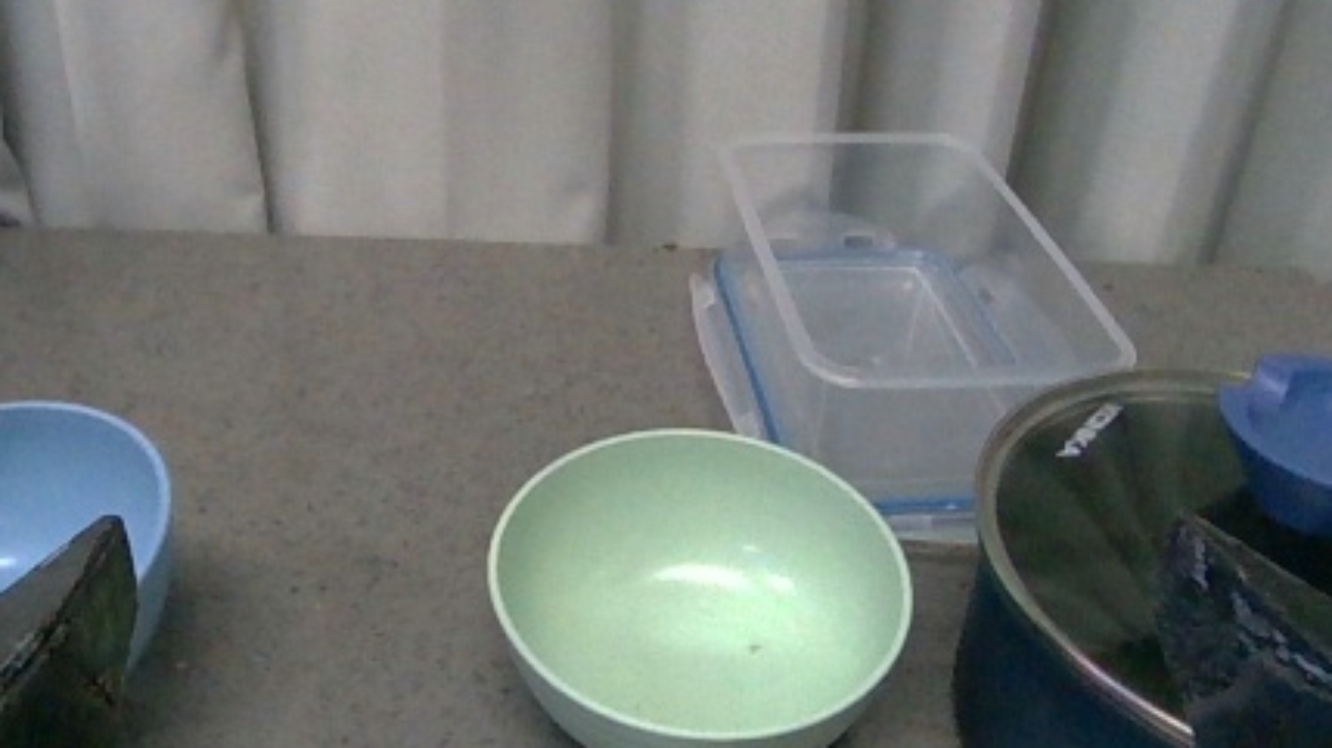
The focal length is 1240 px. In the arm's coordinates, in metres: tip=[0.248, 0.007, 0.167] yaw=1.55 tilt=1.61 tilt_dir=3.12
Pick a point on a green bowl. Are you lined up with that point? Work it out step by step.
Green bowl: at (700, 594)
Spot straight below the gripper: below the image
Offset right in the image ≈ 0.050 m
Offset up in the image ≈ 0.258 m
Image right, in the arm's axes = (cos(yaw), sin(yaw)) = (cos(1.55), sin(1.55)) = (0.021, 1.000)
Image up, in the arm's axes = (-sin(yaw), cos(yaw)) = (-1.000, 0.021)
Move = offset right · image right + offset up · image up = 0.050 · (0.021, 1.000) + 0.258 · (-1.000, 0.021) = (-0.257, 0.055) m
New position = tip + move = (0.248, 0.007) + (-0.257, 0.055) = (-0.009, 0.062) m
Distance to move = √((-0.257)² + 0.055²) = 0.263 m
Lined up (within 0.02 m)? 0.263 ≥ 0.02, so no
